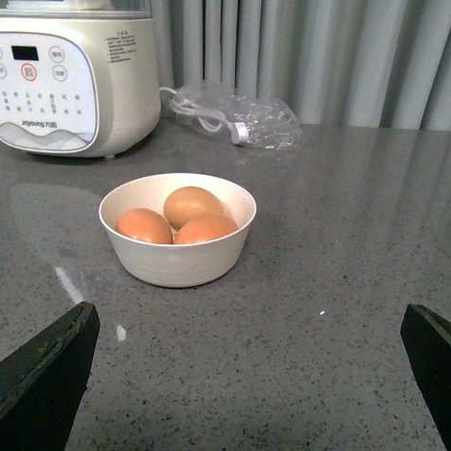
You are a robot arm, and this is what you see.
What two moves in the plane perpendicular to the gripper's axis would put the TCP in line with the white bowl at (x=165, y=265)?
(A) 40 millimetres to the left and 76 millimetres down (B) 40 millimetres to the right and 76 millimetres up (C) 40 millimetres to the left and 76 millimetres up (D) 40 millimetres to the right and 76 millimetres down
(A) 40 millimetres to the left and 76 millimetres down
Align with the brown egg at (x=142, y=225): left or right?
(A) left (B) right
(A) left
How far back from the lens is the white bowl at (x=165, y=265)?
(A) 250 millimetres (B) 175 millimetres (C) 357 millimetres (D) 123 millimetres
(A) 250 millimetres
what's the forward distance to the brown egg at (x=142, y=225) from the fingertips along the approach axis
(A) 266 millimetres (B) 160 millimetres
(B) 160 millimetres
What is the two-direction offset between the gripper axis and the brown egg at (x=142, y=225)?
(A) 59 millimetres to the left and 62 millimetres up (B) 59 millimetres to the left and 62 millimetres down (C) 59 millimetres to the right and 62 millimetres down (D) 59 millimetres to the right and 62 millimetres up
(B) 59 millimetres to the left and 62 millimetres down
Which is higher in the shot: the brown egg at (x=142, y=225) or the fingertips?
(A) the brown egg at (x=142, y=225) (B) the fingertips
(A) the brown egg at (x=142, y=225)
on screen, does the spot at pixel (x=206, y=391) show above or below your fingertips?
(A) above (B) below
(B) below
